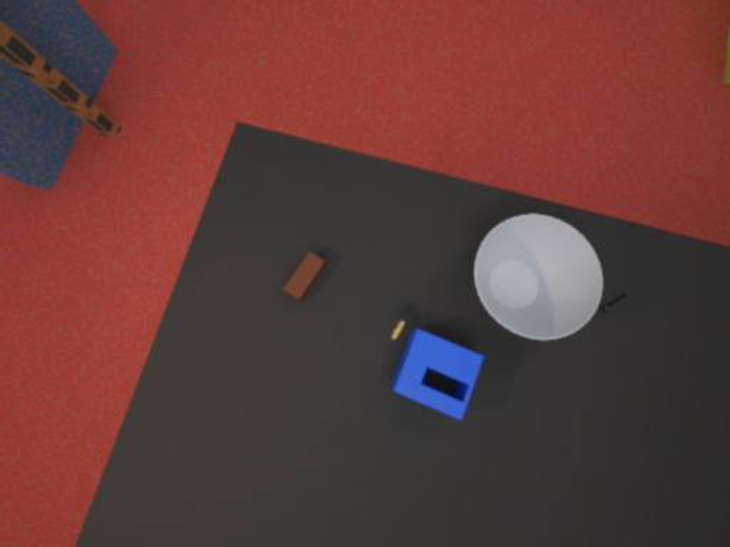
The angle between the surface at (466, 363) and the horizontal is 0 deg.
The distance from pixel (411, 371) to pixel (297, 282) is 18.1 centimeters.
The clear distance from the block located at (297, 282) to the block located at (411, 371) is 14.6 centimeters.
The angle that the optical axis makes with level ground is 79 deg.
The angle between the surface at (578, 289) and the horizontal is 61 deg.
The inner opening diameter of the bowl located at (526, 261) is 14.6 centimeters.
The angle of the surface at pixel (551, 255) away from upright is 34 deg.
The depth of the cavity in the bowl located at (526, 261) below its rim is 6.9 centimeters.
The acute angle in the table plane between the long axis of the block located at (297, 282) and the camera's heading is 32 deg.
